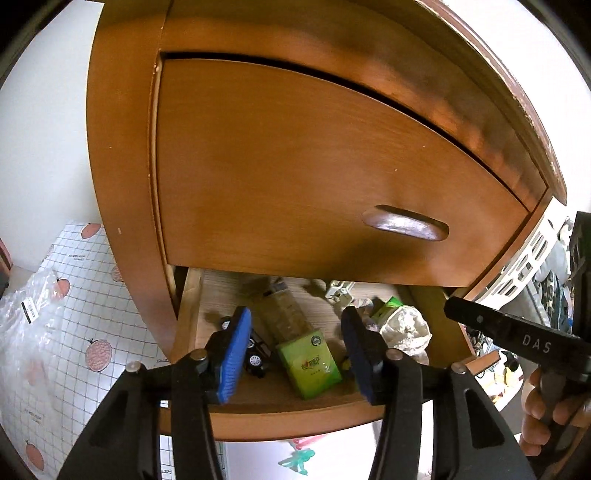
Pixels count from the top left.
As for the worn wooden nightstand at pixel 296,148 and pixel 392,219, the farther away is pixel 392,219.
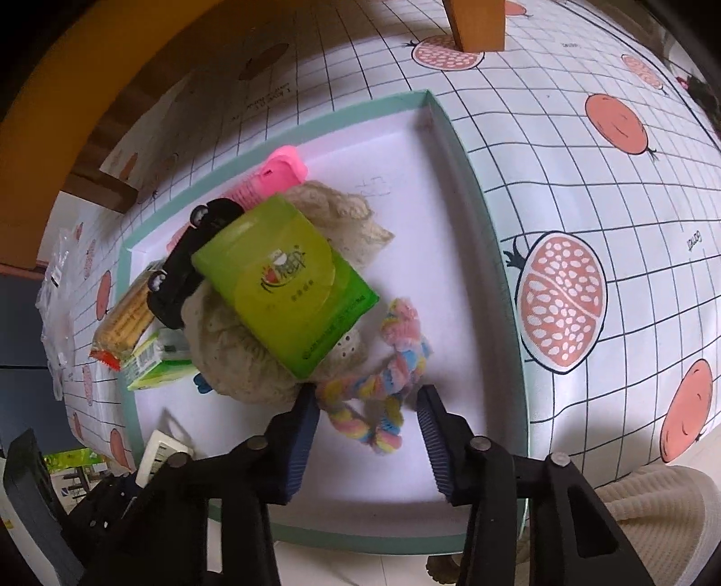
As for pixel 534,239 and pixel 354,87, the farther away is pixel 354,87.
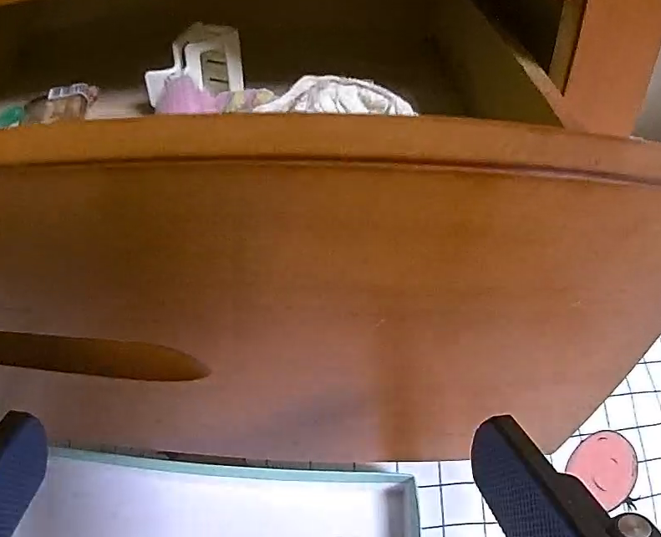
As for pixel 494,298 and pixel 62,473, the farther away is pixel 62,473.
